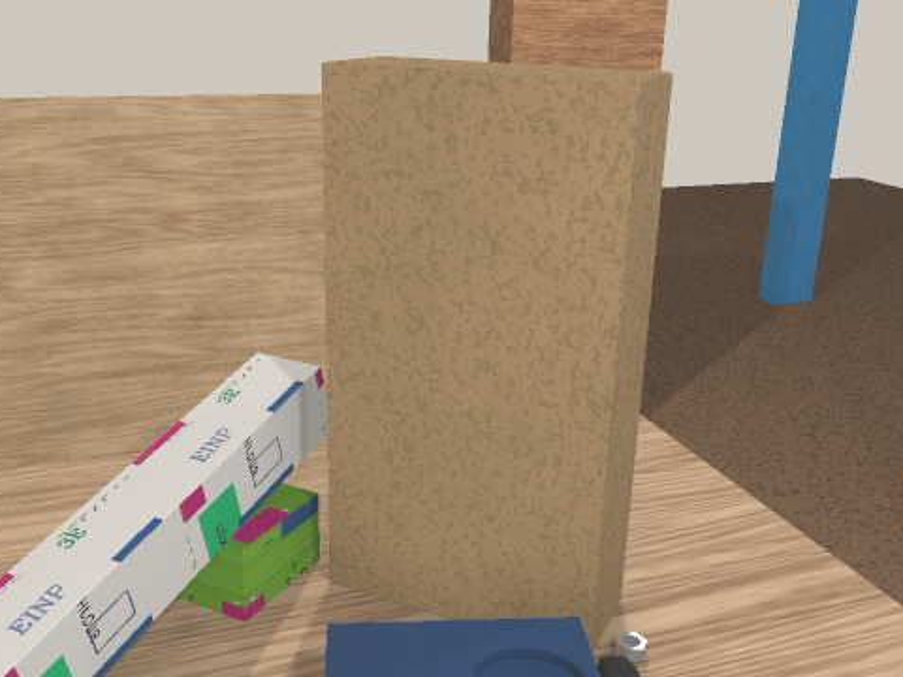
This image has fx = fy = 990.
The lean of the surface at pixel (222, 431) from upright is 76 deg.
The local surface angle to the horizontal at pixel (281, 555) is 90 deg.
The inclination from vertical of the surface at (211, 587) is 0 deg.
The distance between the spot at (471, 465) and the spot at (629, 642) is 11.2 cm.
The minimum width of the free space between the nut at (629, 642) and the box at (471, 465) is 0.9 cm.
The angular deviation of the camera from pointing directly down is 71 deg.
